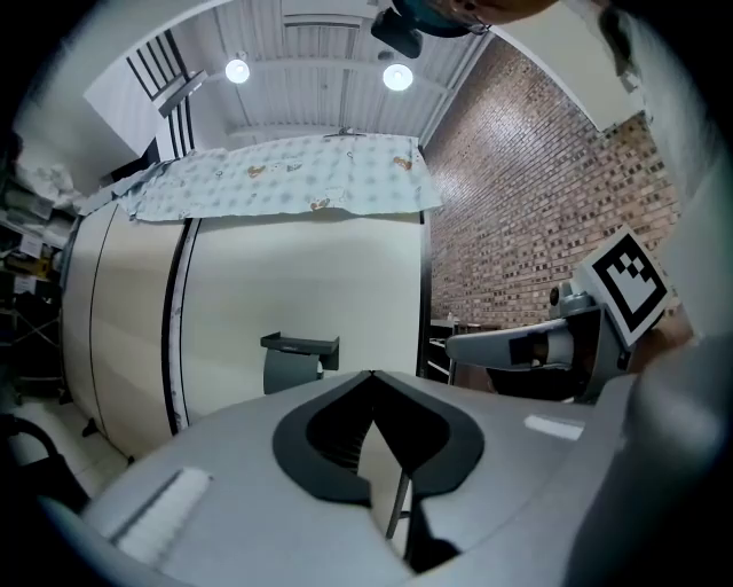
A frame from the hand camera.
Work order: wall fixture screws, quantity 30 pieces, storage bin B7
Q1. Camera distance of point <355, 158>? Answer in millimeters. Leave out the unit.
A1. 533

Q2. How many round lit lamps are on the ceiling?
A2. Two

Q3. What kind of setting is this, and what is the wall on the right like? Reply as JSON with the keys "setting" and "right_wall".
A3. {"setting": "indoors", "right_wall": "brick pattern"}

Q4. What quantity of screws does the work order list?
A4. 30 pieces

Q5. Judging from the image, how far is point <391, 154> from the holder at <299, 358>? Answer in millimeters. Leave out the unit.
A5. 711

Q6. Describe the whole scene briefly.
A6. A gripper with black jaws faces a pale upright panel that has a dark grey fixture mounted on it. A light blue patterned cloth hangs over the top of the panel, and a brick-patterned wall stands to the right. Another device with a black and white square marker is at the right, and assorted clutter is on the left.

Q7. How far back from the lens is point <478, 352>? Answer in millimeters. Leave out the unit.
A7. 116

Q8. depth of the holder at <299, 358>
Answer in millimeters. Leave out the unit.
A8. 349

